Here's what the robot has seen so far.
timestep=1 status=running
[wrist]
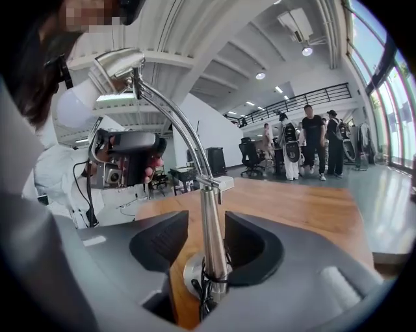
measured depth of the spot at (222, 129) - 4.5 meters
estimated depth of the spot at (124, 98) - 2.0 meters
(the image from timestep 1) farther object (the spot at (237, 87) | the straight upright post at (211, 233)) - the spot at (237, 87)
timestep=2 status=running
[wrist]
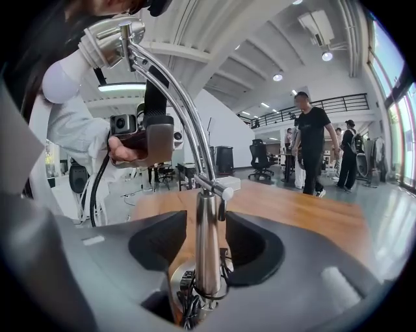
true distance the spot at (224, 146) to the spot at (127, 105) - 4.1 meters
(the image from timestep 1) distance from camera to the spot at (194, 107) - 3.6 meters
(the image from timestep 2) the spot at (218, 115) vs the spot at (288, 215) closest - the spot at (288, 215)
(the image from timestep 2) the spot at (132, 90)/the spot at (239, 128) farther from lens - the spot at (239, 128)
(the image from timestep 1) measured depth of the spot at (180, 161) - 2.9 meters
